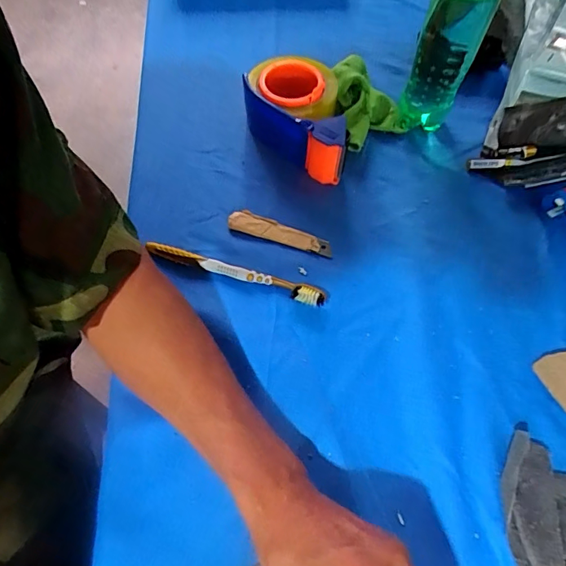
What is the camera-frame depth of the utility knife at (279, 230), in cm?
45.6
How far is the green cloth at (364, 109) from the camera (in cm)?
52.2
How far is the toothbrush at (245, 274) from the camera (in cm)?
42.6
